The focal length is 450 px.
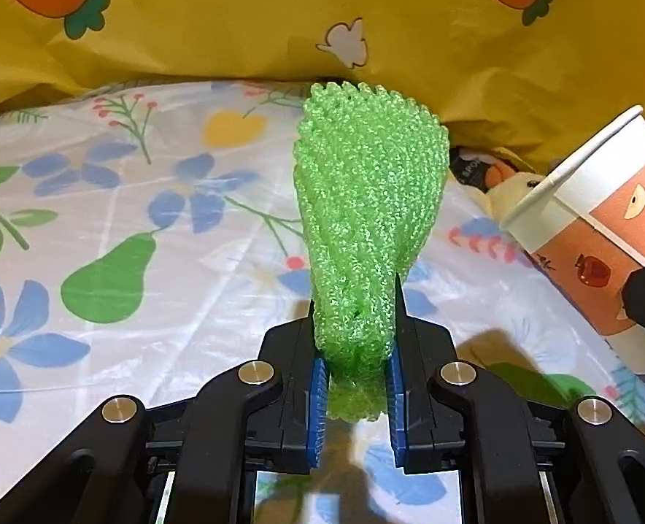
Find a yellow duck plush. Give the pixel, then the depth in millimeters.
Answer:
(509, 183), 491 millimeters

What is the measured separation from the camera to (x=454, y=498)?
7.79 inches

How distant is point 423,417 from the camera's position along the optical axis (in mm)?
73

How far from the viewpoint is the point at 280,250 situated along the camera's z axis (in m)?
0.316

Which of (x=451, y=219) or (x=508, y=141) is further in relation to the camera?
(x=508, y=141)

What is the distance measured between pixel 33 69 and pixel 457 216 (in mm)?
470

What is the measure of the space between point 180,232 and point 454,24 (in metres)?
0.422

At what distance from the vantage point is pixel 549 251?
13.3cm

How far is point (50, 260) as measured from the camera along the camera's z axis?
275 millimetres

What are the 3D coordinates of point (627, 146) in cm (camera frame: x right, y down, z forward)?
(9.3, -3.2, 10.9)

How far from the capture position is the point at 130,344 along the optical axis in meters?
0.242

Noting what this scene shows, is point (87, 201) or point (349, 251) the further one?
point (87, 201)

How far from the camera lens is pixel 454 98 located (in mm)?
549

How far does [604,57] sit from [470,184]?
0.280m

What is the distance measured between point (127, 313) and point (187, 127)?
22.4 centimetres

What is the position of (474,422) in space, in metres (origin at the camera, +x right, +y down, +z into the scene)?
(0.025, 0.028, 0.068)

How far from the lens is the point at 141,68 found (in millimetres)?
431

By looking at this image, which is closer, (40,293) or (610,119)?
(40,293)

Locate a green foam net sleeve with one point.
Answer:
[367,220]
